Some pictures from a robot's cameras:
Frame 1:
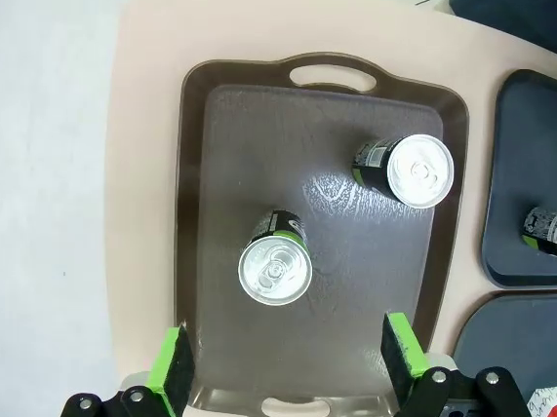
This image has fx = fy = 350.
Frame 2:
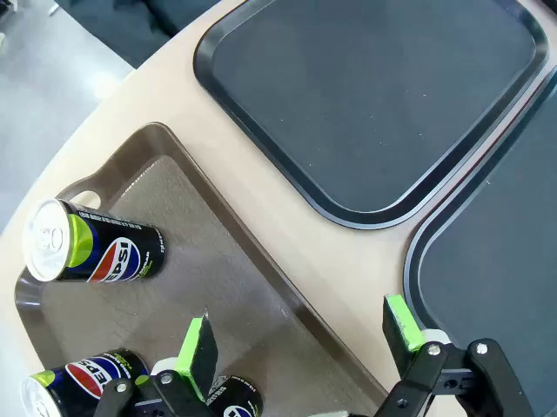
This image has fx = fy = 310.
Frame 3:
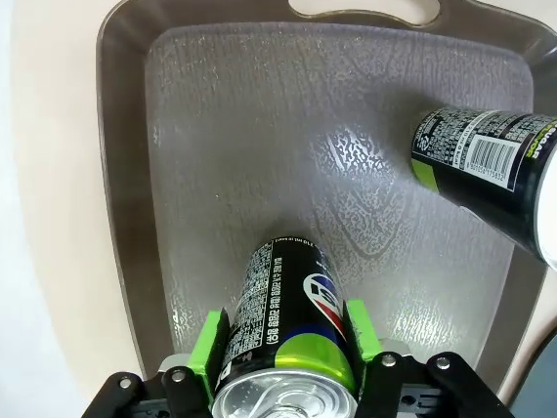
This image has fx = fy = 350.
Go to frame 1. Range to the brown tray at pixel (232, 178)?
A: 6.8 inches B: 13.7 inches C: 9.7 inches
B
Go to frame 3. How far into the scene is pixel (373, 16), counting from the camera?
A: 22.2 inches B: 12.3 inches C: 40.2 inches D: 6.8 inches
D
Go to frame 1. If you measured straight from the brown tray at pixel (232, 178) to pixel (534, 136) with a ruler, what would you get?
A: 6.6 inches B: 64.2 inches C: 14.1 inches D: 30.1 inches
C
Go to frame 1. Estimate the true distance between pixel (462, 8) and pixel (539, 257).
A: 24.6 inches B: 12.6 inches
B
